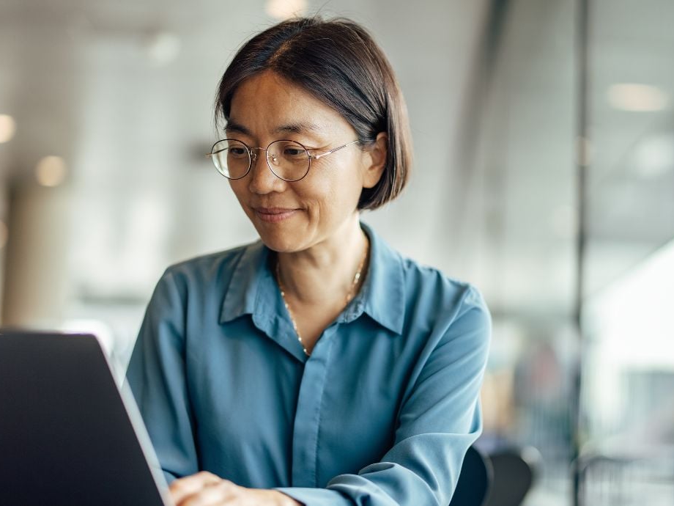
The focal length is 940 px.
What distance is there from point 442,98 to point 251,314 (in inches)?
226

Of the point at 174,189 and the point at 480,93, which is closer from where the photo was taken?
the point at 480,93

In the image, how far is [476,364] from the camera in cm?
128

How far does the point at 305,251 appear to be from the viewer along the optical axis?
1406mm

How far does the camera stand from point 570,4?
3693 millimetres

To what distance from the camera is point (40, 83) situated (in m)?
7.08

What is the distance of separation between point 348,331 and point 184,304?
241mm

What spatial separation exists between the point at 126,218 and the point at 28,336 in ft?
39.0

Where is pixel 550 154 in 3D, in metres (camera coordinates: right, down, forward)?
(0.95, -0.44, 4.17)

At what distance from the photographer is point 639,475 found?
2.38 metres

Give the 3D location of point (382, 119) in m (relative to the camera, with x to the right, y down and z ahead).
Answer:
(0.07, -0.19, 1.36)

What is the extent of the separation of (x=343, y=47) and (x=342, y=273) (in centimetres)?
35

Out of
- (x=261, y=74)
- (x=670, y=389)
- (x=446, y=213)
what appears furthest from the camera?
(x=446, y=213)

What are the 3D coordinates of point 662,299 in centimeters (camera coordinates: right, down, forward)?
(75, 11, 213)

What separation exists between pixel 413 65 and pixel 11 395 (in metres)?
5.68

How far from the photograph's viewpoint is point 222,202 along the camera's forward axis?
11.3m

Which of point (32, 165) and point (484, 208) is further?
point (32, 165)

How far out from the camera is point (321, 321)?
1.40m

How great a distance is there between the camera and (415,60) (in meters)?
6.12

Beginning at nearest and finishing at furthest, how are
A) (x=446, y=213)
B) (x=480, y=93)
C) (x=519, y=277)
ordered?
(x=519, y=277) < (x=480, y=93) < (x=446, y=213)

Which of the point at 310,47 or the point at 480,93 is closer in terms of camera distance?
the point at 310,47

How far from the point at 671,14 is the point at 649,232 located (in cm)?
55

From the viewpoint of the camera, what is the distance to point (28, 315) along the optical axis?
11759mm
